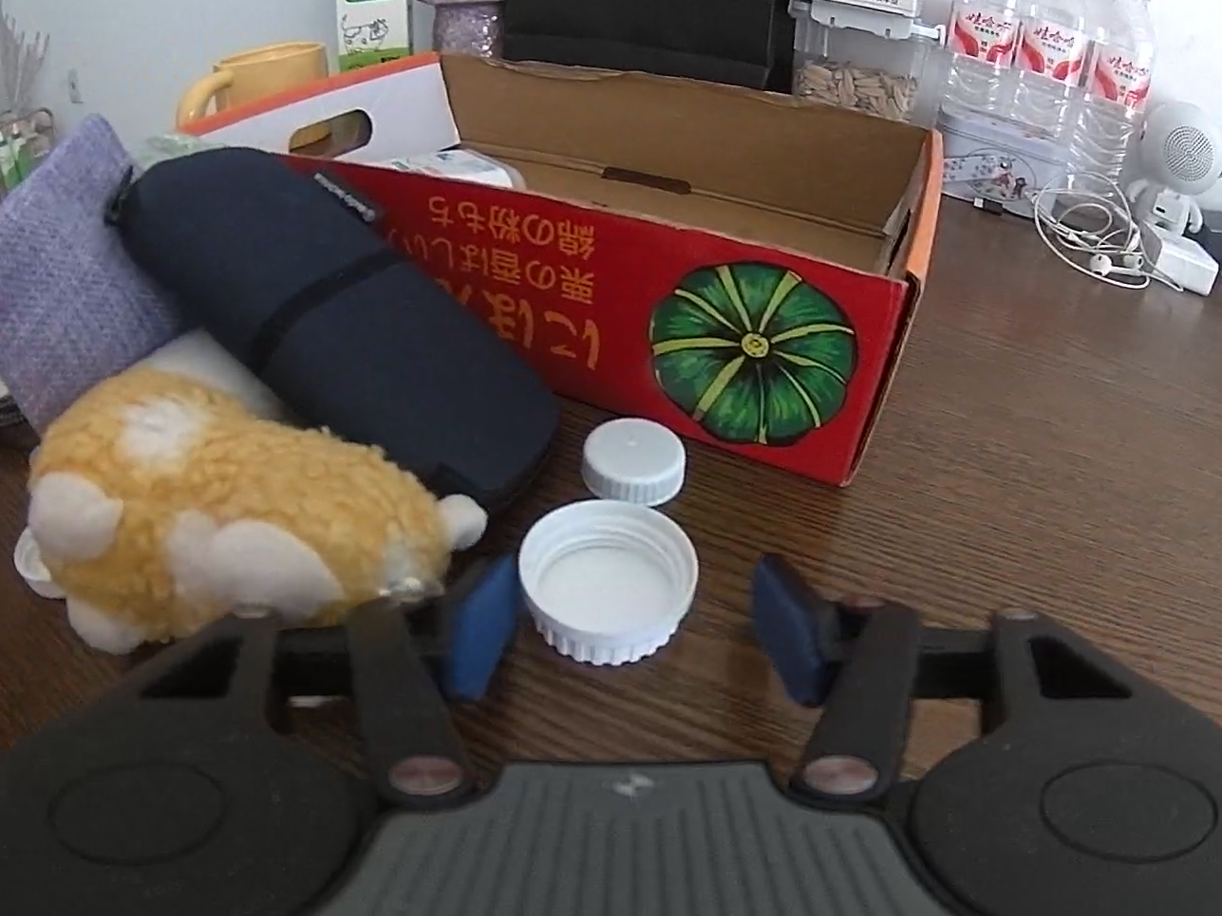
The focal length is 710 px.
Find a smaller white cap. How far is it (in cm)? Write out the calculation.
Location: (631, 459)
Edges: (583, 456), (684, 466)
Apparent size = √((684 - 583)² + (466 - 456)²) = 101 px
Actual size ≈ 2.9 cm
Distance from the camera = focal length × actual size / apparent size = 710 × 2.9 / 101 = 20.4 cm
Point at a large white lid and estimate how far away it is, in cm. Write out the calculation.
Location: (605, 570)
Edges: (608, 501), (608, 664)
Apparent size = 664 - 501 = 163 px
Actual size ≈ 3.9 cm
Distance from the camera = focal length × actual size / apparent size = 710 × 3.9 / 163 = 17.0 cm
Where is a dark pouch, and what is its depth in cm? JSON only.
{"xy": [357, 339], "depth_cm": 16.5}
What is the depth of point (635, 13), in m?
0.54
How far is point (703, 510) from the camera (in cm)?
19.9
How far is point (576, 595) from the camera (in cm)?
15.5
